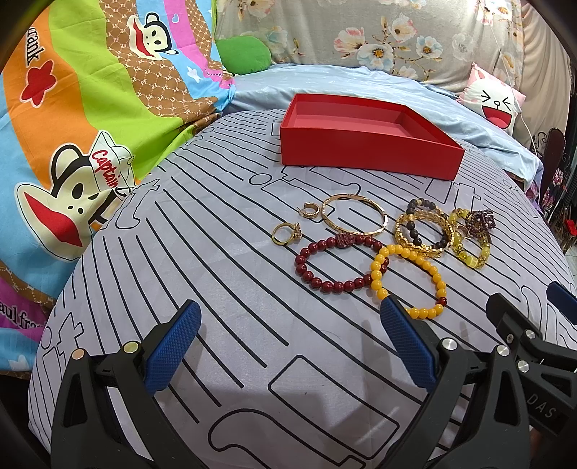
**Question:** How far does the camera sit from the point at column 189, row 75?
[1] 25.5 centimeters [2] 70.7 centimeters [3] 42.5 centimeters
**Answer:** 3

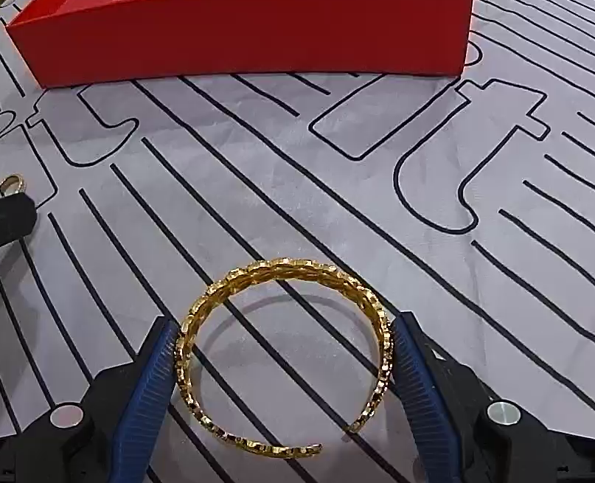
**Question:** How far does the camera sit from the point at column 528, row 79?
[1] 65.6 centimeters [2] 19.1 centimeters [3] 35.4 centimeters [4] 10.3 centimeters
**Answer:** 2

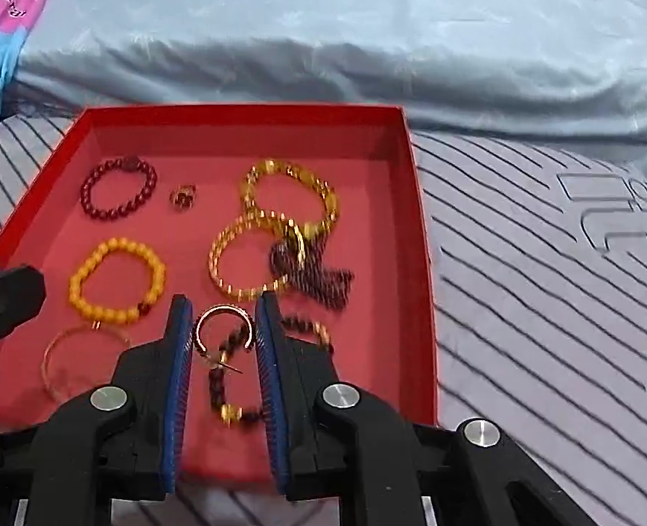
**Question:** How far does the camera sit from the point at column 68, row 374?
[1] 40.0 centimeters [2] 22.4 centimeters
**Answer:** 2

